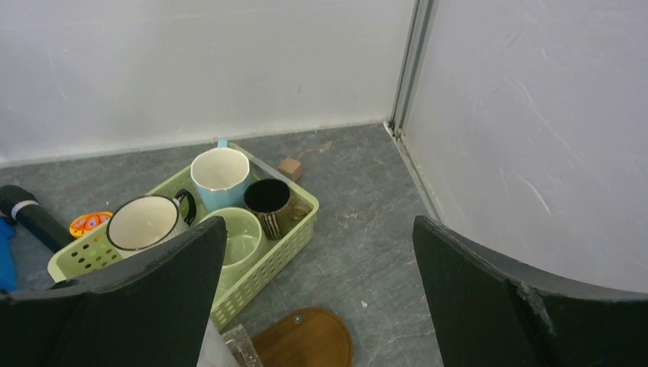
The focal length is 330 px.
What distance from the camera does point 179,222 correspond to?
0.433 meters

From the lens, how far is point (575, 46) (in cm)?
30.9

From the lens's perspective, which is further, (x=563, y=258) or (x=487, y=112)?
(x=487, y=112)

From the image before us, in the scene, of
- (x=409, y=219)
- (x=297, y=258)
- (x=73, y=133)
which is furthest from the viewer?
(x=73, y=133)

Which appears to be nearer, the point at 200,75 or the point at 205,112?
the point at 200,75

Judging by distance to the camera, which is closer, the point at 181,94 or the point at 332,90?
the point at 181,94

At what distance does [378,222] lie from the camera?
0.546 metres

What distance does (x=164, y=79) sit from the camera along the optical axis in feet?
1.929

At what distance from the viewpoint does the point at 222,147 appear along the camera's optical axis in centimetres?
49.3

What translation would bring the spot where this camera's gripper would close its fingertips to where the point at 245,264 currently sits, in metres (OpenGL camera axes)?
(-0.093, -0.082, -0.257)

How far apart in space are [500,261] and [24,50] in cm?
70.7

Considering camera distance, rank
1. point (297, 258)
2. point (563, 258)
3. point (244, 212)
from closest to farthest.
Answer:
point (563, 258)
point (244, 212)
point (297, 258)

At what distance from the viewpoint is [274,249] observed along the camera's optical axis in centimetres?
42.0

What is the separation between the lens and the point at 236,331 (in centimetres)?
33.0

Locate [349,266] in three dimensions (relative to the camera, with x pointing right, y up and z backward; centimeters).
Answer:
(4.1, -12.3, -49.5)

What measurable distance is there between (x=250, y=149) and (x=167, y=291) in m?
0.574

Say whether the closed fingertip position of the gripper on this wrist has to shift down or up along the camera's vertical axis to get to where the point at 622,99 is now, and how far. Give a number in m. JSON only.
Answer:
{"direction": "up", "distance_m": 0.088}

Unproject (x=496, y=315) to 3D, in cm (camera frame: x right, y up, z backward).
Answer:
(4.2, -3.1, -7.9)

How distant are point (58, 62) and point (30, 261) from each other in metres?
0.320

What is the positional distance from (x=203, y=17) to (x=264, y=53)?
0.111m

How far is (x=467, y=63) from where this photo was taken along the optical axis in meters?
0.479

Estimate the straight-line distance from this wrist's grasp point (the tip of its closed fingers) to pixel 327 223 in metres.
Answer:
0.397

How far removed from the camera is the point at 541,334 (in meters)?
0.062

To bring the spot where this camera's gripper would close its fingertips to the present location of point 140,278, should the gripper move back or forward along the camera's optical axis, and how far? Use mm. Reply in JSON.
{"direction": "back", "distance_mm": 70}

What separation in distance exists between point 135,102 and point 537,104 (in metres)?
0.638

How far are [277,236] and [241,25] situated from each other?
350 mm

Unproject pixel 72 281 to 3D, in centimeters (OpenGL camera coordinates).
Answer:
(-5.9, -2.3, -7.8)
